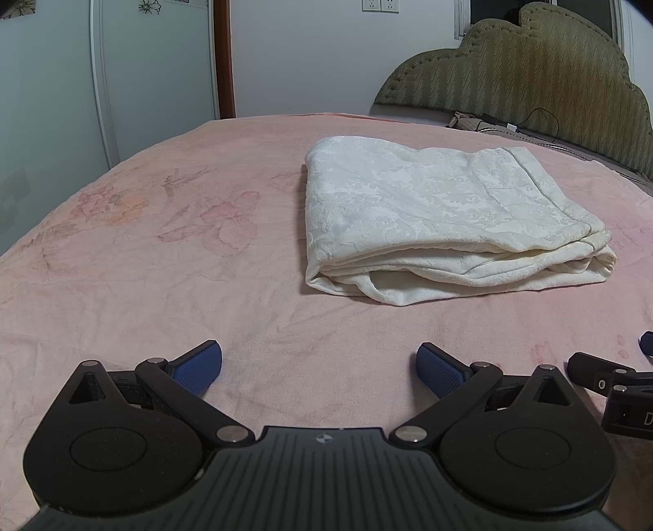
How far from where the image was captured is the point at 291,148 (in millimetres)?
439

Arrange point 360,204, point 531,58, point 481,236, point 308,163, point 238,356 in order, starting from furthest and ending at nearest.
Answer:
point 531,58, point 308,163, point 360,204, point 481,236, point 238,356

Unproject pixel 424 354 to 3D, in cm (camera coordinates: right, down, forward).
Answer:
(4.6, 3.7, 13.2)

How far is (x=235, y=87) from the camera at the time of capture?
1.325 meters

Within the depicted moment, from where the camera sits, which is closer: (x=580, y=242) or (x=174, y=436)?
(x=174, y=436)

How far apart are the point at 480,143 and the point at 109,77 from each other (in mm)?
1047

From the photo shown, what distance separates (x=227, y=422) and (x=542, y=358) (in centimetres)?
17.0

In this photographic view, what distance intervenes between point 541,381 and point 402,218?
0.129m

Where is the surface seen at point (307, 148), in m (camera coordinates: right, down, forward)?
(-0.026, -0.193, 0.444)

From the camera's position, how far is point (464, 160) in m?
0.318

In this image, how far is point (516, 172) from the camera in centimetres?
27.8

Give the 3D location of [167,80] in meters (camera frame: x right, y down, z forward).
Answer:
(-0.614, -0.755, 0.895)

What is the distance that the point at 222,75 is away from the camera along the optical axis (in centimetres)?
124.5

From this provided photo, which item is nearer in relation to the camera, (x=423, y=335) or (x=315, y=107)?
(x=423, y=335)

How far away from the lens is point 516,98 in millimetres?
1075

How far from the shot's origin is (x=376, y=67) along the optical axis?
1.185m

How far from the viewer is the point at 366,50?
114.4cm

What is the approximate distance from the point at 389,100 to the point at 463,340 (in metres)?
1.402

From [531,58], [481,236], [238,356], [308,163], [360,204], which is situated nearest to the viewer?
[238,356]

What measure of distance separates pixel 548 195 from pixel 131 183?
1.621ft

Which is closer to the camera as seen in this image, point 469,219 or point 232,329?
point 232,329

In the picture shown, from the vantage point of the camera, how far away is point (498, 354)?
147 millimetres

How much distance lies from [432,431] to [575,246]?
22.5 cm
